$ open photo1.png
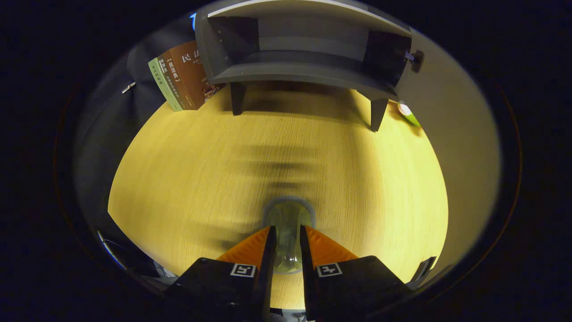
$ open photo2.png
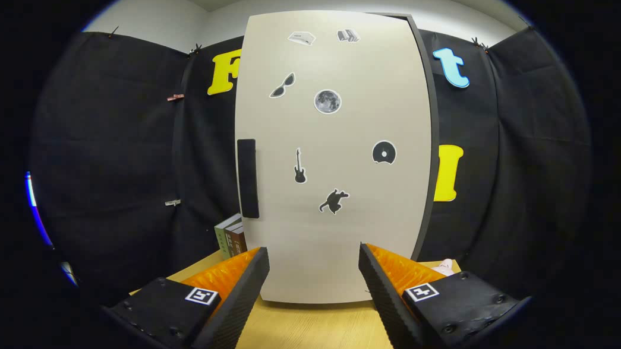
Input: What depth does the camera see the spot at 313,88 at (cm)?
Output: 27.9 centimetres.
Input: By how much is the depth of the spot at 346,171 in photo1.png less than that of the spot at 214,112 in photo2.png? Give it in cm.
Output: 62.7 centimetres.
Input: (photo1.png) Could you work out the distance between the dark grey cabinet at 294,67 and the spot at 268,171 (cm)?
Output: 22.8 centimetres.
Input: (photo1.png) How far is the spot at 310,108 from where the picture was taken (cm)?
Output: 30.6 centimetres.
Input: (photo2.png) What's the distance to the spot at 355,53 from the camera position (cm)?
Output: 26.0 centimetres.
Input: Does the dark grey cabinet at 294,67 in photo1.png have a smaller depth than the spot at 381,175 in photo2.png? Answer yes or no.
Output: Yes.
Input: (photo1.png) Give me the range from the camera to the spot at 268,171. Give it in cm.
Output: 23.6 centimetres.
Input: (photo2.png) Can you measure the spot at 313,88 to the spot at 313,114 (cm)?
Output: 5.0 centimetres.
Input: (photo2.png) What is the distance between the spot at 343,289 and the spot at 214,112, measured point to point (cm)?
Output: 99.5 centimetres.
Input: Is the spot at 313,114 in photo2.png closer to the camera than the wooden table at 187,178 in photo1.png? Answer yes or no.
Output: No.
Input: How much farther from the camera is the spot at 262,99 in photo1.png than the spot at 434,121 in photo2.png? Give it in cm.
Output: 7.0 centimetres.
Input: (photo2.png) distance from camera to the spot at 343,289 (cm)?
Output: 35.0 centimetres.
